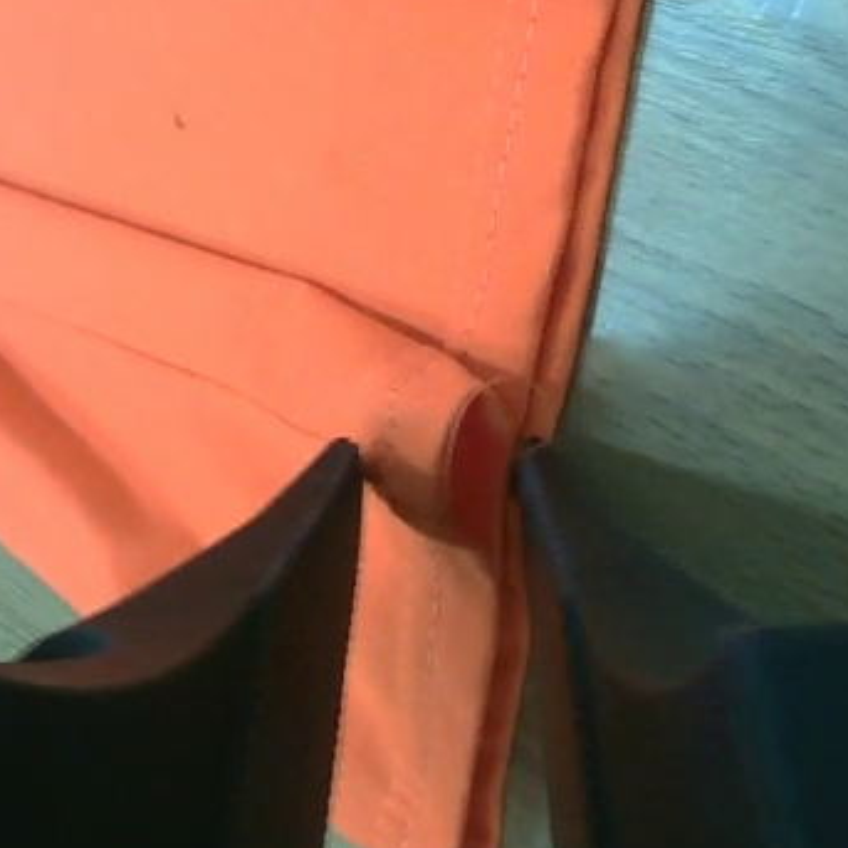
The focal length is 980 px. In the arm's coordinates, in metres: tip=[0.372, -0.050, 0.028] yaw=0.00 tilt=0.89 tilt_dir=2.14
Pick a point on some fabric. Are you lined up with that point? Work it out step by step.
Fabric: pixel (156, 87)
Spot straight below the gripper: (438, 462)
Error right in the image: about -0.070 m
Error up in the image: about 0.060 m
Image right, in the arm's axes = (cos(yaw), sin(yaw)) = (cos(0.00), sin(0.00)) = (1.000, 0.000)
Image up, in the arm's axes = (-sin(yaw), cos(yaw)) = (0.000, 1.000)
Move = error right * image right + error up * image up = -0.070 * (1.000, 0.000) + 0.060 * (0.000, 1.000) = (-0.070, 0.060) m
New position = tip + move = (0.372, -0.050) + (-0.070, 0.060) = (0.302, 0.010) m
Distance to move = sqrt((-0.070)^2 + 0.060^2) = 0.092 m
Lined up (within 0.02 m)? 0.092 >= 0.02, so no
